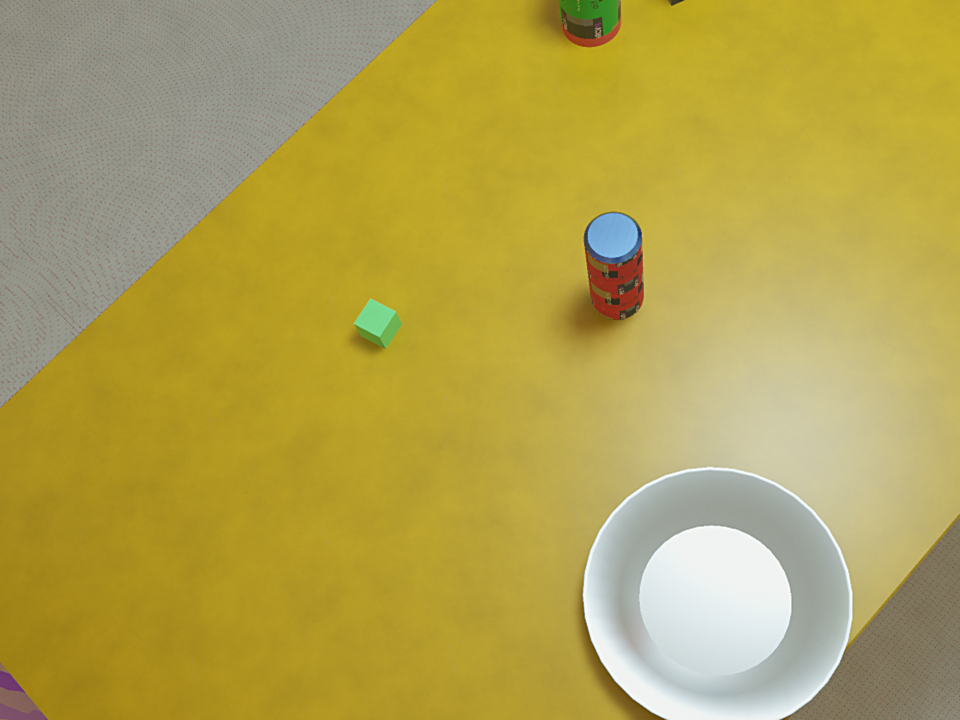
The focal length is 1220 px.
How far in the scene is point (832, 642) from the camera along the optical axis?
1.052 m

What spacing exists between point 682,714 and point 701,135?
1.942 ft

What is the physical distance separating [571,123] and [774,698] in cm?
62.4

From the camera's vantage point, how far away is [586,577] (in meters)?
1.098

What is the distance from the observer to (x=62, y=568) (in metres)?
1.197

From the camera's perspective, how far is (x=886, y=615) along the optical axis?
193.9 cm

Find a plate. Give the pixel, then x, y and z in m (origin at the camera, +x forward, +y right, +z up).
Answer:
(717, 597), at (1.096, 0.214, -0.214)

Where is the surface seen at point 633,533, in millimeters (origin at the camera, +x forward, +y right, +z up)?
(1119, 141, -159)

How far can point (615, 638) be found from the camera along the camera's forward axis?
1.083 m

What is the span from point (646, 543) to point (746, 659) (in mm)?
134

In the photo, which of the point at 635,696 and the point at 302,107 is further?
the point at 302,107

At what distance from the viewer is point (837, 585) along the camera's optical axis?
1.069 meters

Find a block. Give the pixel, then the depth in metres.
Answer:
[378,323], 1.215 metres

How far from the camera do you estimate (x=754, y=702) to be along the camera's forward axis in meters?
1.047

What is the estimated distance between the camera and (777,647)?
107.3 centimetres

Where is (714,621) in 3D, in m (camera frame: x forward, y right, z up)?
(1.089, 0.209, -0.234)

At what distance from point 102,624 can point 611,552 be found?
0.492 metres

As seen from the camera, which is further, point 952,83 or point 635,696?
point 952,83

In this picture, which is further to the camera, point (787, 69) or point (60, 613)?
point (787, 69)
